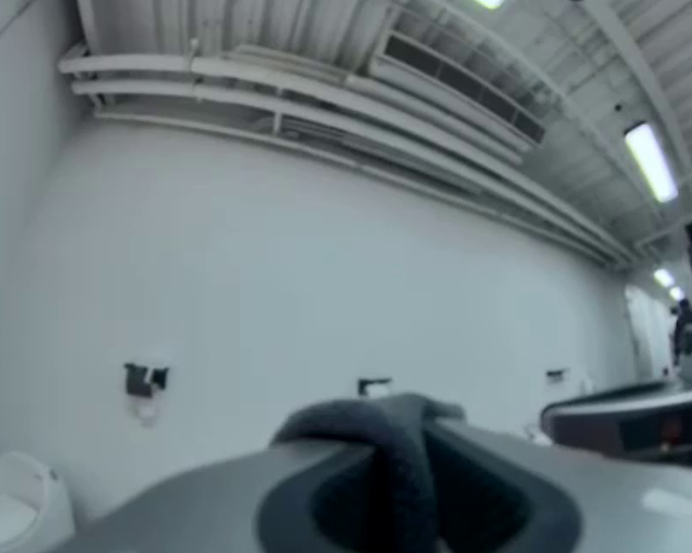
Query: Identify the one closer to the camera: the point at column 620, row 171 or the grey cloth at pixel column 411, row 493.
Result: grey cloth at pixel column 411, row 493
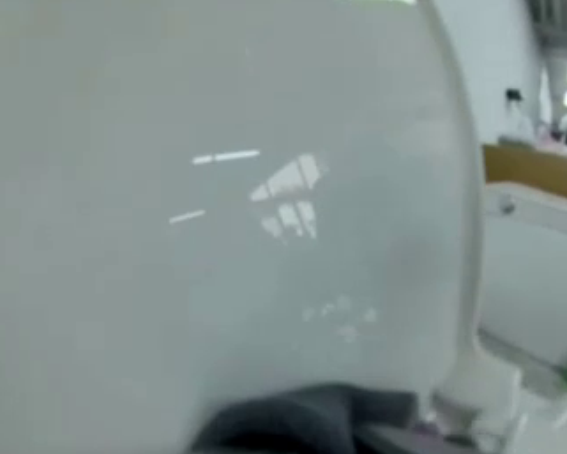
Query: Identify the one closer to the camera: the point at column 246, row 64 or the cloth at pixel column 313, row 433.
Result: cloth at pixel column 313, row 433
